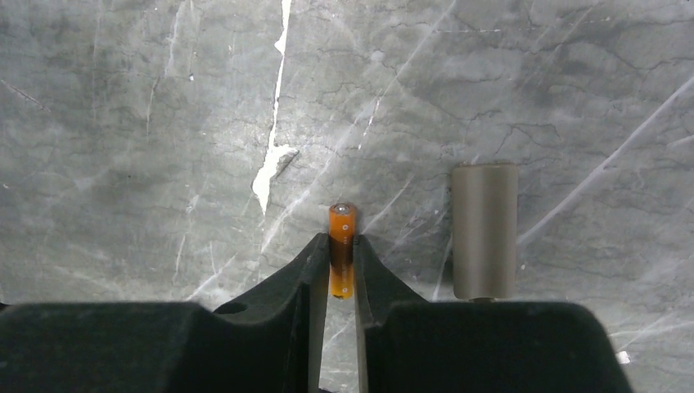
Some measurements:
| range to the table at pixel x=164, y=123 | 14.2 cm |
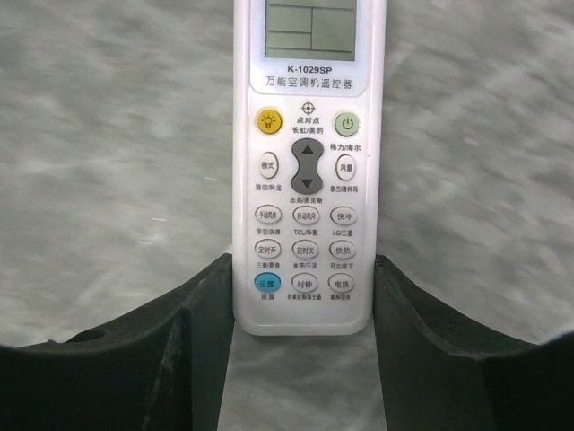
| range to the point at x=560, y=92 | 14.2 cm |
